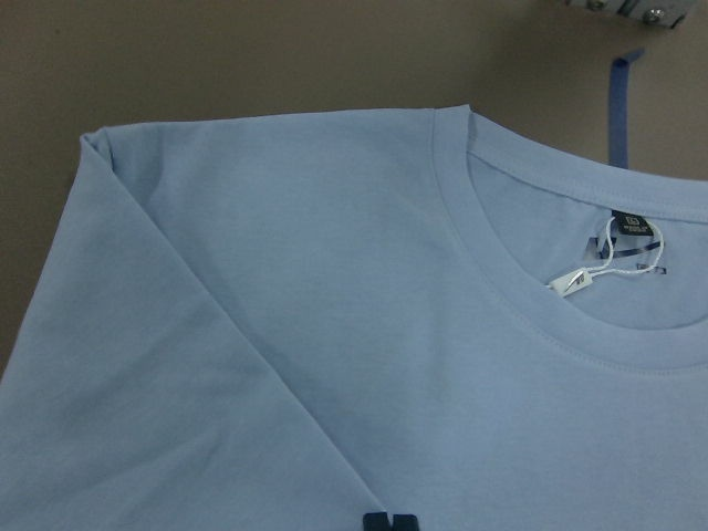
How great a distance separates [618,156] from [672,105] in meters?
0.050

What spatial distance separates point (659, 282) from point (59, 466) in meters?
0.253

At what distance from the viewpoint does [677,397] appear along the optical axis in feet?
0.695

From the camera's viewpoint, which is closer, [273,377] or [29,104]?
[273,377]

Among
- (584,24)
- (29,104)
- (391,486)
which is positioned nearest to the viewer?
(391,486)

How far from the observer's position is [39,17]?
0.245m

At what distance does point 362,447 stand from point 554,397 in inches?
3.15

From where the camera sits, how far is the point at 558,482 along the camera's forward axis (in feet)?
0.635

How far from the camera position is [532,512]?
0.618 ft

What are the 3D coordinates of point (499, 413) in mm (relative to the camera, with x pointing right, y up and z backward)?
(57, -56, -201)

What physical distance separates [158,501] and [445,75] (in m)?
0.227

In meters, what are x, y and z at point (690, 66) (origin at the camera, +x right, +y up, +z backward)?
(0.186, 0.112, -0.283)

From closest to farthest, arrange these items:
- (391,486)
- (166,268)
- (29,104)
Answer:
(391,486)
(166,268)
(29,104)

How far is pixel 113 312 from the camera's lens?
19.7 centimetres

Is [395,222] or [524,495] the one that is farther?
[395,222]

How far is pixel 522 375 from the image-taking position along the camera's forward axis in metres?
0.207

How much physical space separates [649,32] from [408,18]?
139 mm

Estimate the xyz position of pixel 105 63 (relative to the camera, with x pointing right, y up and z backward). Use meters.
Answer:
(-0.116, 0.096, -0.240)

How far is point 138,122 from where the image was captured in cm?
23.0

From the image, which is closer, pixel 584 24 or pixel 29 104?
pixel 29 104

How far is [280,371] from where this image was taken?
0.646 ft

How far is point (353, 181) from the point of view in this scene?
23.1cm
